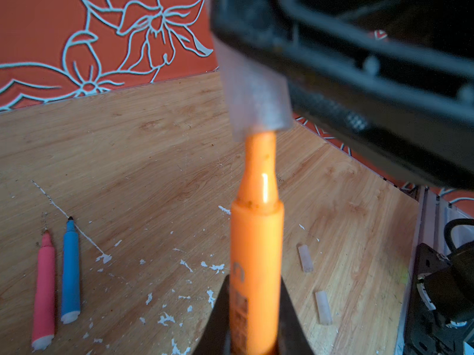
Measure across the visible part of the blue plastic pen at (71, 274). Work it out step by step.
Physical size ≈ 11.6 cm
Edge pixels: (70, 323), (74, 221)
Size in pixels = √((74 − 70)² + (323 − 221)²) = 102 px
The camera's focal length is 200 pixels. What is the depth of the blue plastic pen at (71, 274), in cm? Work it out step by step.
Depth = focal length × physical size / size in pixels = 200 × 11.6 / 102 = 22.7 cm
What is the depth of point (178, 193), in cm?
34.6
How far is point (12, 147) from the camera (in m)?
0.33
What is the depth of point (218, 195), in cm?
36.2
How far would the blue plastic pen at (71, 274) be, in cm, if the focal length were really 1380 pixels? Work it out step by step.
Depth = focal length × physical size / size in pixels = 1380 × 11.6 / 102 = 156.9 cm
